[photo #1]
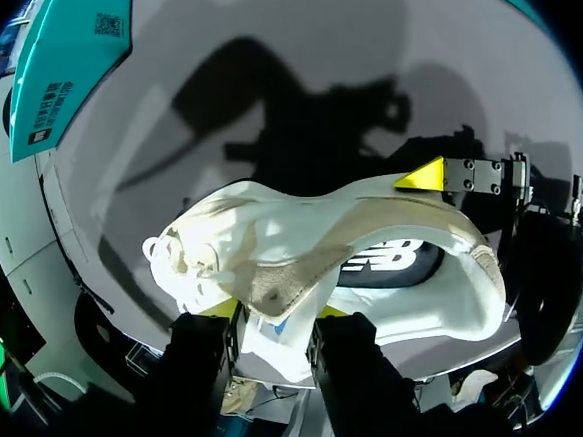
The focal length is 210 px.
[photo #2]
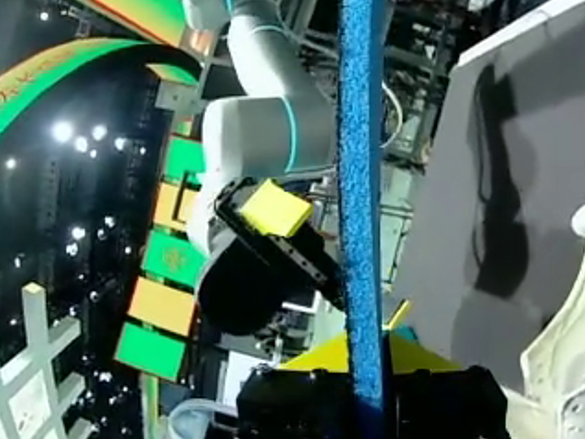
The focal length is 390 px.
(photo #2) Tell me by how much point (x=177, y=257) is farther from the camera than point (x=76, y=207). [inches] 40.9
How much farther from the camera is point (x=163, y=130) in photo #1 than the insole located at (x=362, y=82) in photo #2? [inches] 4.3
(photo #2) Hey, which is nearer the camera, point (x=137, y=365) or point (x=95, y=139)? point (x=95, y=139)
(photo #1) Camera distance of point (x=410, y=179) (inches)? 4.6
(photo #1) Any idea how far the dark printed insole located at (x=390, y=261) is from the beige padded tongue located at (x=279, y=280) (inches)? 3.4
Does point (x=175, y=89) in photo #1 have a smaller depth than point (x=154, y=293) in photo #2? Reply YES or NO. YES
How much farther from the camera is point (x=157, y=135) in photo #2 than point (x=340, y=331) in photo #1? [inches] 270.7
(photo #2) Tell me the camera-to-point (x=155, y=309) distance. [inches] 274.4
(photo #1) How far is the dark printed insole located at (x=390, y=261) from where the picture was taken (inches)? 5.4
